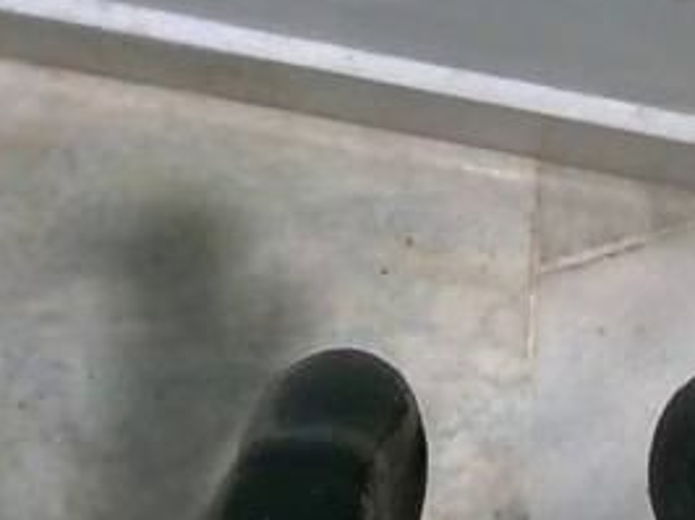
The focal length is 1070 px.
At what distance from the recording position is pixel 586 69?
574 mm

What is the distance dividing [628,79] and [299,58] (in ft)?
0.607

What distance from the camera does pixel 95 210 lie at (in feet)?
2.251

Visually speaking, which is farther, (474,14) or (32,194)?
(32,194)

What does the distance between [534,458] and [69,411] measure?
28.7 cm

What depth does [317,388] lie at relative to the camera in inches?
3.47

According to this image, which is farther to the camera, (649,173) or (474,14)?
(649,173)

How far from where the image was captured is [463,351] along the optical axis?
671 millimetres

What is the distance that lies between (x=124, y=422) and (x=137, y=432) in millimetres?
10

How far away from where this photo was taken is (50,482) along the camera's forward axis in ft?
2.153

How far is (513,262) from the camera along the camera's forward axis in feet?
2.234

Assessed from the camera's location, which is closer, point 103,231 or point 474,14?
point 474,14

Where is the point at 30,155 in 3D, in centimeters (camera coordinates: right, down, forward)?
(-19.6, -6.4, 69.2)

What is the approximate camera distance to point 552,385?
66.7 cm

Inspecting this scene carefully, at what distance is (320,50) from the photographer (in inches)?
24.19

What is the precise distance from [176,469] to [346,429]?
0.599 metres

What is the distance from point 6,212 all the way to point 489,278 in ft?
0.995

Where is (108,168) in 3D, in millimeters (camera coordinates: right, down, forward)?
(-148, -56, 690)

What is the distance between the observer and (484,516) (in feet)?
2.141

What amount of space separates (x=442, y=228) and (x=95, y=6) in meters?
0.243

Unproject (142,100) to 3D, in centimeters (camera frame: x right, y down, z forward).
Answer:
(-12.8, -10.0, 69.7)
